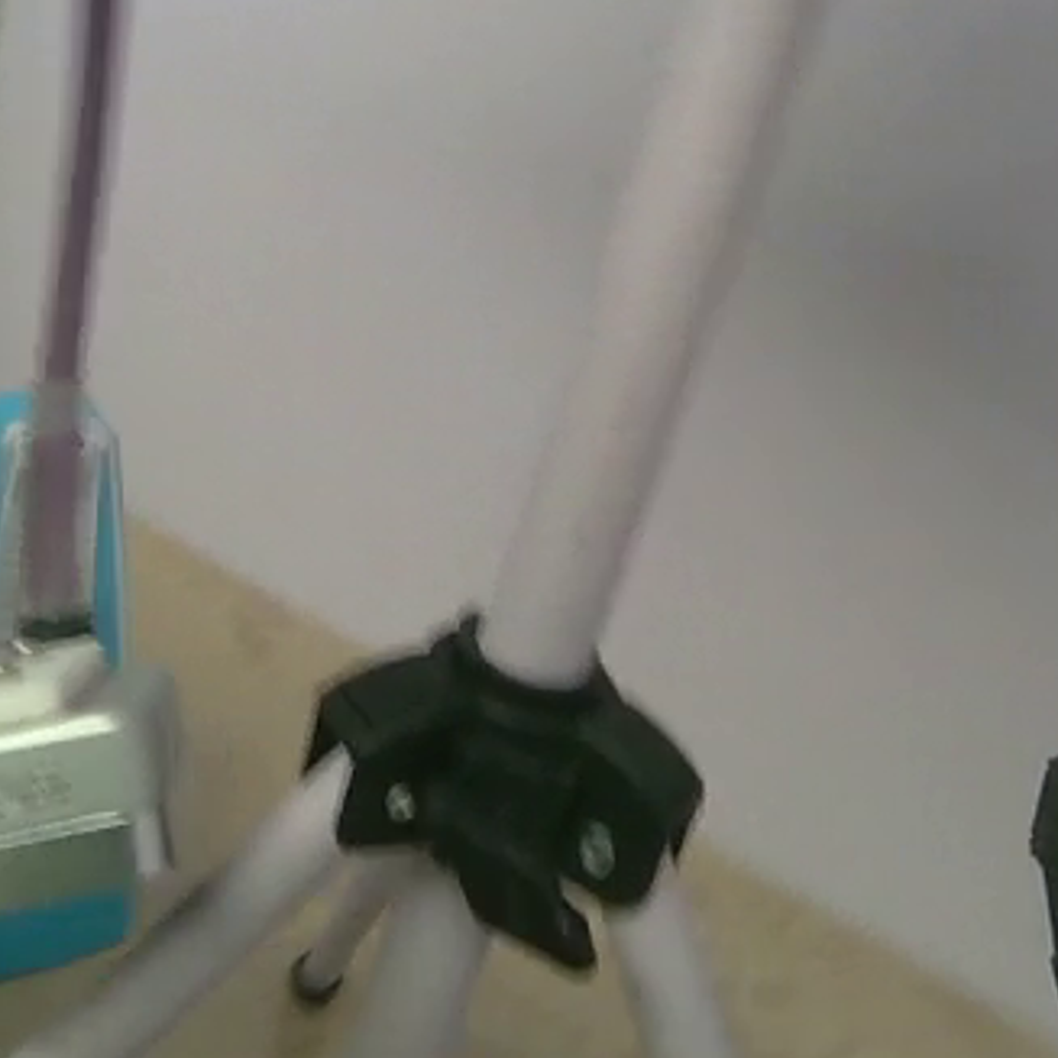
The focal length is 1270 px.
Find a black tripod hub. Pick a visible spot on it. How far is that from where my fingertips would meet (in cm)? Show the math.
Where the fingertips would meet: pixel (494, 812), depth ≈ 9.6 cm
Black tripod hub: pixel (538, 791), depth ≈ 19.1 cm
Forward = object depth - fingertip depth = 19.1 - 9.6 = 9.5 cm
Right of the fingertips ≈ 0.7 cm
Down from the fingertips ≈ 3.0 cm
Distance = √(forward² + right² + down²) = √(9.5² + 0.7² + 3.0²) = 10.0 cm
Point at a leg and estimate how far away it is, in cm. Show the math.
Position in the image: (661, 959)
Edge pixels: (645, 1034), (719, 1009)
Size in the image = √((719 - 645)² + (1034 - 1009)²) = 78 px
Real size ≈ 1.2 cm
Depth = focal length × real size / size in the image = 1270 × 1.2 / 78 = 19.5 cm
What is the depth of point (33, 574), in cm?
21.5
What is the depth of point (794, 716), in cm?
60.5
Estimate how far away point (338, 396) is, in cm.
72.6
